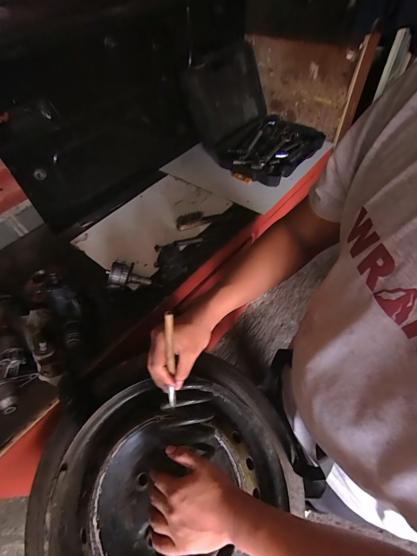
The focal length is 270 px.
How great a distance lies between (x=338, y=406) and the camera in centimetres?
29.7

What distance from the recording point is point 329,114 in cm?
117.0

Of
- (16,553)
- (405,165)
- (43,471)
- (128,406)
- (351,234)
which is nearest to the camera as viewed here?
(405,165)

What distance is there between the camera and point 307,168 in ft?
3.750

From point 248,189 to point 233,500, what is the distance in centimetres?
99.6

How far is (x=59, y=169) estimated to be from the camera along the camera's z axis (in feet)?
2.989

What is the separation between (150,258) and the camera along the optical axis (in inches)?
35.26

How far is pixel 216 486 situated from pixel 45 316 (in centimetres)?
60.7

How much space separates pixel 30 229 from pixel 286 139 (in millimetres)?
1148

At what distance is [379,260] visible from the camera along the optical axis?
0.738 ft

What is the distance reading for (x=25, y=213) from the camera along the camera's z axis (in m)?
0.954

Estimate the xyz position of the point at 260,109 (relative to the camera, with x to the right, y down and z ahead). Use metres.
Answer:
(0.255, -0.820, 1.300)

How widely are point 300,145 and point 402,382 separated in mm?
1163

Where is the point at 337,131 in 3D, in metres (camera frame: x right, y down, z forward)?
(0.578, -0.654, 1.191)

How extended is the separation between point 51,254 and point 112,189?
358 mm

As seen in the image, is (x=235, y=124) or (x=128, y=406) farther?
(x=235, y=124)

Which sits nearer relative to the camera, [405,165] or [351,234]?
[405,165]

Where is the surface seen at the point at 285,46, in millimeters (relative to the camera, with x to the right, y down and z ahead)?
(338, -1018, 1174)

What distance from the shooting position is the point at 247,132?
1203mm

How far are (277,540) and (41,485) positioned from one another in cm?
53.3

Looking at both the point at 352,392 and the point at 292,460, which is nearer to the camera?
the point at 352,392

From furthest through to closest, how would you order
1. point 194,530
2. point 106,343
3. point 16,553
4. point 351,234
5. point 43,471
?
point 16,553 > point 106,343 > point 43,471 > point 194,530 > point 351,234

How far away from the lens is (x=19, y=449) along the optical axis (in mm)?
625
